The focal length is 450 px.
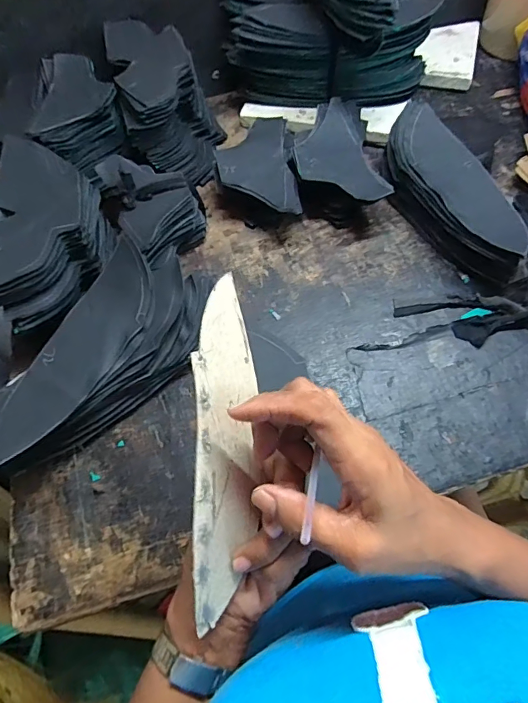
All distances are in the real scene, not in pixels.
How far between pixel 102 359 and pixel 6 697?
0.603 m

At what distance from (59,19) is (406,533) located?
713mm

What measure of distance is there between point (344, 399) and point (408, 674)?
0.246 meters

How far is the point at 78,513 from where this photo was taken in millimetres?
412

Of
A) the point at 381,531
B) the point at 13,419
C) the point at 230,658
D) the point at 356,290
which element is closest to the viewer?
the point at 381,531

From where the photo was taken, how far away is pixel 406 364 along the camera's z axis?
1.467ft

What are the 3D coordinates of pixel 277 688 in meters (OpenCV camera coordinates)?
(0.007, 0.163, 0.224)

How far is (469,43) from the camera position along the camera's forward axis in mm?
629

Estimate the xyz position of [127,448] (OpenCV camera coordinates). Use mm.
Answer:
(-128, 90, 433)

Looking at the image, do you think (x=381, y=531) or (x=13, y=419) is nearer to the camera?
(x=381, y=531)

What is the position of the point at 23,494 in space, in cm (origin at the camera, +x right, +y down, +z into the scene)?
(-21.9, 12.9, 42.4)

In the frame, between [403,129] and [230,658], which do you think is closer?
[230,658]

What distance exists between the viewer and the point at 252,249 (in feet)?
1.740

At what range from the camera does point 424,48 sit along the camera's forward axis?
64.7 cm

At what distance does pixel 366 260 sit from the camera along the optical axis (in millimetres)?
506

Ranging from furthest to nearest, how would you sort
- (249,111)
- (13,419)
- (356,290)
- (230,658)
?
(249,111)
(356,290)
(13,419)
(230,658)

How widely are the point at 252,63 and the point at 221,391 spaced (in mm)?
486

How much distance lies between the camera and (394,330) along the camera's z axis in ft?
1.524

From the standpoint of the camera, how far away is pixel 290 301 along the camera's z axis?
1.619 ft

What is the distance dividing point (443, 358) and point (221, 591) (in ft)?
1.004

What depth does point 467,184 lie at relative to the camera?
18.15 inches

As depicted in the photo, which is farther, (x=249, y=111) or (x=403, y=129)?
(x=249, y=111)

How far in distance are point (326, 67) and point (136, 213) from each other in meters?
0.302
